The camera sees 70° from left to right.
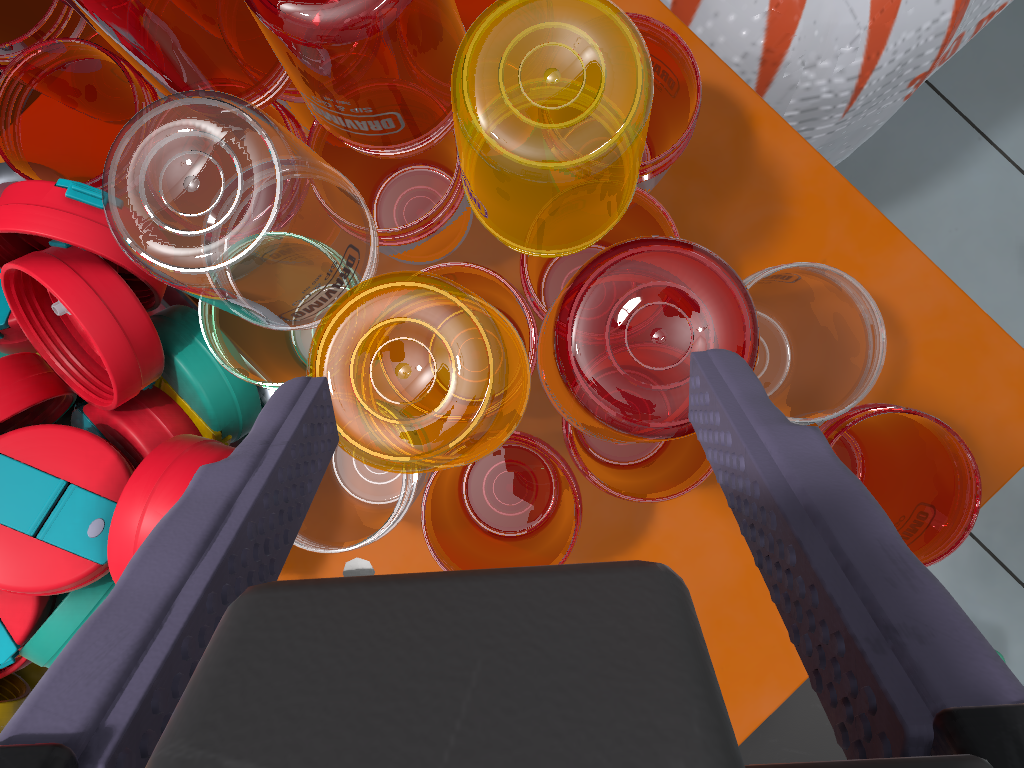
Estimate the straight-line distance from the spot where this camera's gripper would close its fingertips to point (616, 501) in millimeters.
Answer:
299

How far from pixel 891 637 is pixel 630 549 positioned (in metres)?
0.377

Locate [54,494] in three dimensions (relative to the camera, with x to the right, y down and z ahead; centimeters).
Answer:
(-22.2, 5.4, 35.8)

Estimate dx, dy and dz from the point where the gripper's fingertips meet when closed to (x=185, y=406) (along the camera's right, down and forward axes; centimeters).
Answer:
(-17.6, 0.9, 23.0)

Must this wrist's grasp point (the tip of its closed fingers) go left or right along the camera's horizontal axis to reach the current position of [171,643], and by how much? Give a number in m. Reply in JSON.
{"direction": "left", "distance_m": 0.042}

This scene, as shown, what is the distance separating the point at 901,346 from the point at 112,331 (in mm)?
436

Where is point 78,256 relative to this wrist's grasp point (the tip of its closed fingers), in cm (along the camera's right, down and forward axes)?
(-20.6, -6.4, 18.2)

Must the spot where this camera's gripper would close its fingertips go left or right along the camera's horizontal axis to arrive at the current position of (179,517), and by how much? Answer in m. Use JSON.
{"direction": "left", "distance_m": 0.052}

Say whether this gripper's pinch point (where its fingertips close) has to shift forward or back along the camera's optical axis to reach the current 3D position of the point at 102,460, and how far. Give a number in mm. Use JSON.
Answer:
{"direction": "forward", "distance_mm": 201}

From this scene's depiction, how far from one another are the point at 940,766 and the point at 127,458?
1.370 feet

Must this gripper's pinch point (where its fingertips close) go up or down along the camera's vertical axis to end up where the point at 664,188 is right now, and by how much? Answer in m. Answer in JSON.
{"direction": "up", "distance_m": 0.124}

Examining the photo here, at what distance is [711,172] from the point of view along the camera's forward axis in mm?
455

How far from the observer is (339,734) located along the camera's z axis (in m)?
0.038

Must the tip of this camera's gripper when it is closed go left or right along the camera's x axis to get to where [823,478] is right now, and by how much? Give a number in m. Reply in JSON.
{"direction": "right", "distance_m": 0.048}

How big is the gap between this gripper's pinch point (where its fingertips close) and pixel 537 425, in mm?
288

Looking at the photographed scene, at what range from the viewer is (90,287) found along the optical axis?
343mm

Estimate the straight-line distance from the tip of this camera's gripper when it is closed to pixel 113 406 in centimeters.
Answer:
28.7

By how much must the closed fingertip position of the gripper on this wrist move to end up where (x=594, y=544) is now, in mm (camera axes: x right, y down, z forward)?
(51, 96, 284)

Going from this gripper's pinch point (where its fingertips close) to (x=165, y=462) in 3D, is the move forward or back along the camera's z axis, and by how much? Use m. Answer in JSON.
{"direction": "forward", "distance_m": 0.180}

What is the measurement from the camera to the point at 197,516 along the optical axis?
0.380ft
